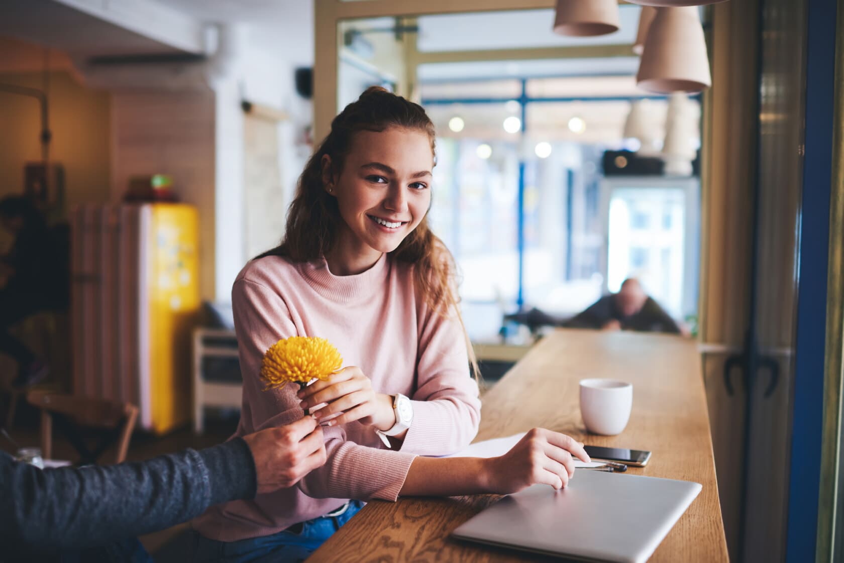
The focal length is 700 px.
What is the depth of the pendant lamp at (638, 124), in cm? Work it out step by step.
Edges: (636, 99), (643, 154)
Actual span across the line of sight ≈ 34.1 cm
Span in the image = √((643 − 636)² + (154 − 99)²) = 55 px
Distance from the camera = focal length × actual span ÷ span in the image = 700 × 34.1 ÷ 55 = 434.0 cm
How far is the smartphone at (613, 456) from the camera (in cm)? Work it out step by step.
Edges: (584, 449), (650, 456)
Actual span across the line of sight ≈ 11.8 cm
Span in the image = √((650 − 584)² + (456 − 449)²) = 66 px
Distance from the camera = focal length × actual span ÷ span in the image = 700 × 11.8 ÷ 66 = 125.2 cm
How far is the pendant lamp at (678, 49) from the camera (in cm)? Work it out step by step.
Edges: (672, 7), (672, 92)
Actual span across the line of sight ≈ 22.7 cm
Span in the image = 92 − 7 = 85 px
Distance from the camera = focal length × actual span ÷ span in the image = 700 × 22.7 ÷ 85 = 186.9 cm
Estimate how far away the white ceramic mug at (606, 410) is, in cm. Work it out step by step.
Edges: (605, 378), (605, 435)
Actual span across the line of sight ≈ 11.3 cm
Span in the image = 435 − 378 = 57 px
Distance from the camera = focal length × actual span ÷ span in the image = 700 × 11.3 ÷ 57 = 138.8 cm
